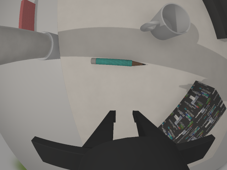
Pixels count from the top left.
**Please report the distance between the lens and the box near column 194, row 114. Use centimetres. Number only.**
20.8

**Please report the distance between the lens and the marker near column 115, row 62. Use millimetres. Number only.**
257

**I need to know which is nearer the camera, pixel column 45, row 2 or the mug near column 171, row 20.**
mug near column 171, row 20

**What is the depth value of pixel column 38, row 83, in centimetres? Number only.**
132.8

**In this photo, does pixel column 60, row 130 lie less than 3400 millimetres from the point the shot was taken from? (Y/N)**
Y

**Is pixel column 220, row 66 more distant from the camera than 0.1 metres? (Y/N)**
Y

